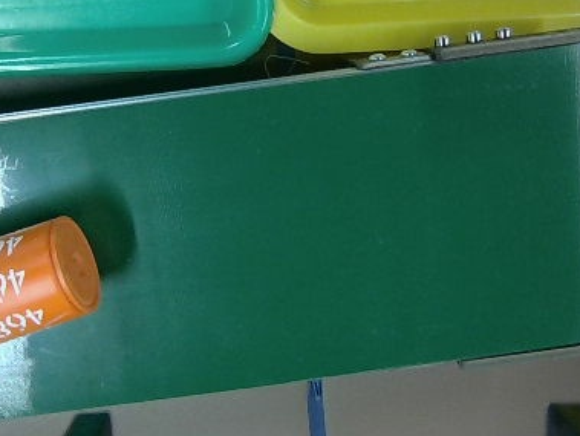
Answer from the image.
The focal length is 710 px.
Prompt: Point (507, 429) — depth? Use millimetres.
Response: 461 mm

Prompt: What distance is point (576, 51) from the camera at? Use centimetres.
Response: 32.4 cm

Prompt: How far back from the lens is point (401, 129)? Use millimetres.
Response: 331 mm

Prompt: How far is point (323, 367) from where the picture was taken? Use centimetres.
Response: 36.4 cm

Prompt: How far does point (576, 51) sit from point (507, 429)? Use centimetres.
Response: 24.9 cm

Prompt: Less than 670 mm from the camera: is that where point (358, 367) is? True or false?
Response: true

